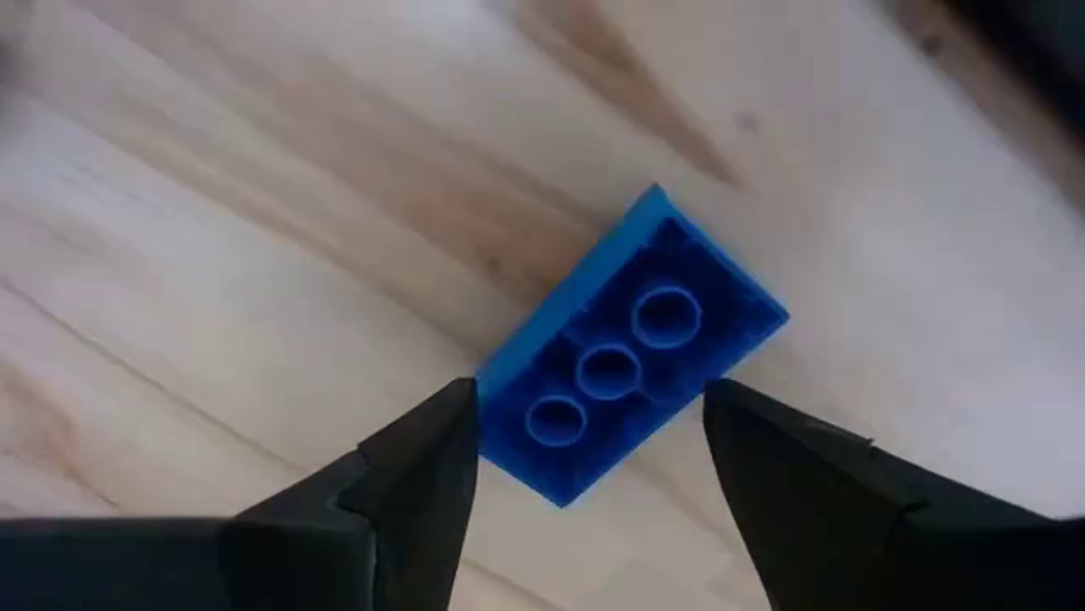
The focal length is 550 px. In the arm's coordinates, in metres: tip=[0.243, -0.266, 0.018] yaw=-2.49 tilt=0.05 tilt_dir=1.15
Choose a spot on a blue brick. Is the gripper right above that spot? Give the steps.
Blue brick: pixel (636, 340)
Spot straight below the gripper: (603, 400)
Error right in the picture ~ 0.006 m
Error up in the picture ~ 0.013 m
Picture right, in the arm's axes = (cos(yaw), sin(yaw)) = (cos(-2.49), sin(-2.49)) = (-0.795, -0.606)
Picture up, in the arm's axes = (-sin(yaw), cos(yaw)) = (0.606, -0.795)
Move = error right * picture right + error up * picture up = 0.006 * (-0.795, -0.606) + 0.013 * (0.606, -0.795) = (0.003, -0.014) m
Goal = tip + move = (0.243, -0.266) + (0.003, -0.014) = (0.246, -0.280) m
Distance to move = sqrt(0.003**2 + (-0.014)**2) = 0.014 m
Lined up (within 0.02 m)? 0.014 < 0.02, so yes
